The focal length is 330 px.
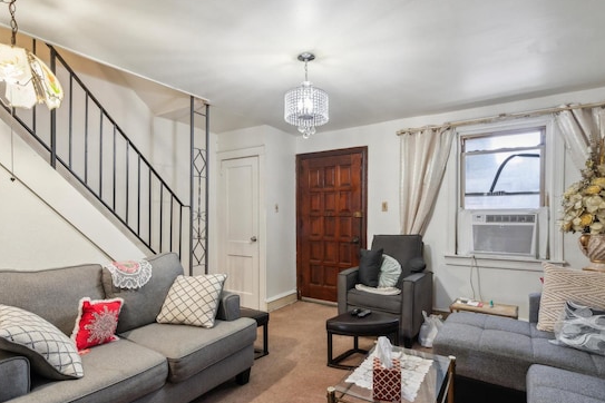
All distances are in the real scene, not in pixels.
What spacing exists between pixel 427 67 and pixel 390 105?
0.93m

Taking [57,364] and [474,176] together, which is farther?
[474,176]

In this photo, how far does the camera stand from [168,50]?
2420 millimetres

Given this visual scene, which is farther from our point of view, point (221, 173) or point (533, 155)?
point (221, 173)

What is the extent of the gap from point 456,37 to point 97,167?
11.2 ft

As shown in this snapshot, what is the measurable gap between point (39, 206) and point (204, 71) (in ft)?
5.27

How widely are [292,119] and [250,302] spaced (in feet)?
8.92

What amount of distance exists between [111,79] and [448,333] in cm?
399

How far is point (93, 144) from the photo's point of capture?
3.38 m

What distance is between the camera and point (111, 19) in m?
2.03

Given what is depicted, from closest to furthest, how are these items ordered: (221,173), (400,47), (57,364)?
1. (57,364)
2. (400,47)
3. (221,173)

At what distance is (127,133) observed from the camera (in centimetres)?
371

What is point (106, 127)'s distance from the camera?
3.50 meters

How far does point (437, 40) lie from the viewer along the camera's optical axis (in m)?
2.29

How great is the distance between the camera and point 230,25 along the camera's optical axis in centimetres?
208

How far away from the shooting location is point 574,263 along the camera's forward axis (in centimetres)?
326

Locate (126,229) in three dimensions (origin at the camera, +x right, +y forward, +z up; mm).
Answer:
(-1804, 3337, -294)

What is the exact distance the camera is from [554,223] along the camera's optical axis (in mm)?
3338

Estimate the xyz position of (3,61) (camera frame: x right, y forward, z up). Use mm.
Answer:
(-1650, 1817, 770)

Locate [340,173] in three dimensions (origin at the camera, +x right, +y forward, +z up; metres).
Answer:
(0.52, 4.58, 0.39)

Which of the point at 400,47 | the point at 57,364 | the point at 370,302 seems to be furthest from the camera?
the point at 370,302

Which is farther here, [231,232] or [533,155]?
[231,232]

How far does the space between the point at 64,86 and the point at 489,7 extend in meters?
3.56
